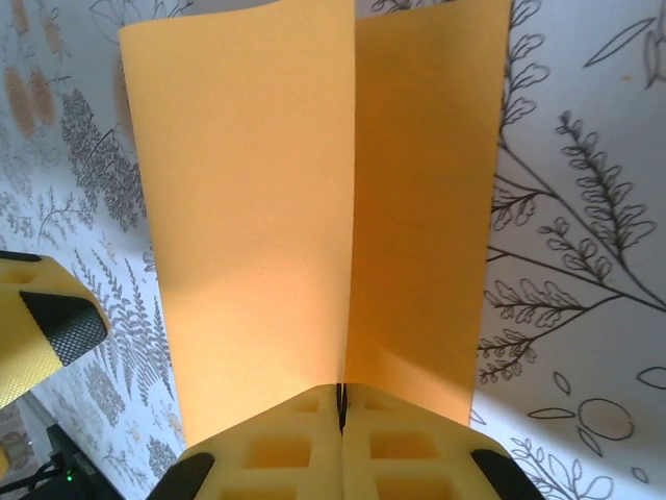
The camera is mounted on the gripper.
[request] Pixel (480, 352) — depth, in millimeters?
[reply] About 92mm
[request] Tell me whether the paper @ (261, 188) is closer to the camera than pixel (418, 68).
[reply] No
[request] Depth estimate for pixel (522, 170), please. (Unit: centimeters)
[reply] About 7.6cm
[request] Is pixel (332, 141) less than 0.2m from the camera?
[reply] Yes
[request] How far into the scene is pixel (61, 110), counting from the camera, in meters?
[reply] About 0.204m
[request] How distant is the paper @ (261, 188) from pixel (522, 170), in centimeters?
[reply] About 6.3cm
